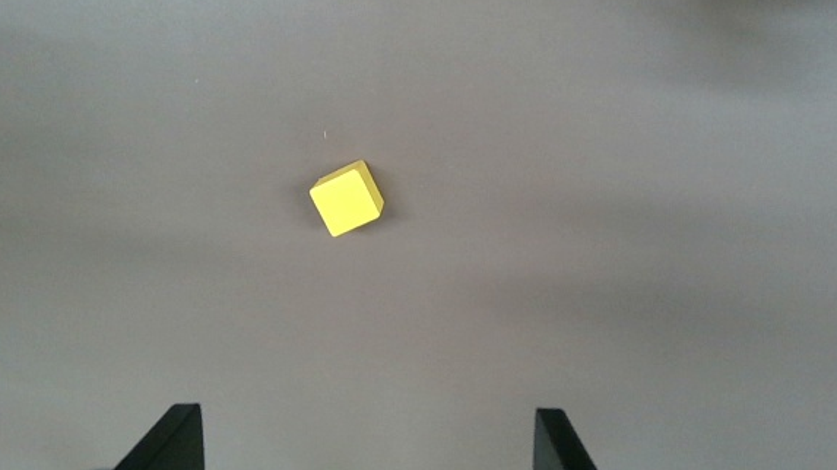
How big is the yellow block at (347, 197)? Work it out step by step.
Real span ≈ 5.6 cm
Opposite edges: (319, 211), (375, 185)
Apparent span = √((375 − 319)² + (211 − 185)²) = 62 px
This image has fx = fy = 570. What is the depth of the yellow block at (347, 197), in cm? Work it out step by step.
Depth = focal length × real span / apparent span = 570 × 5.6 / 62 = 51.5 cm
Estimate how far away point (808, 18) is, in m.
0.503
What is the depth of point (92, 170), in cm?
56.7
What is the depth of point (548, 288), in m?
0.581
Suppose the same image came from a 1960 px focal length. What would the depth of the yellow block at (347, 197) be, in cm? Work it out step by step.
Depth = focal length × real span / apparent span = 1960 × 5.6 / 62 = 177.0 cm
